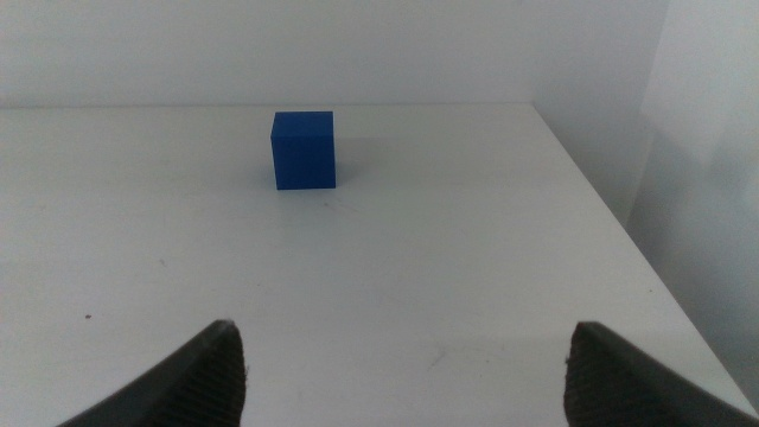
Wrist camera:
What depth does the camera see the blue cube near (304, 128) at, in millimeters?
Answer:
That's 454 millimeters.
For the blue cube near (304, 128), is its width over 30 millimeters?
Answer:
yes
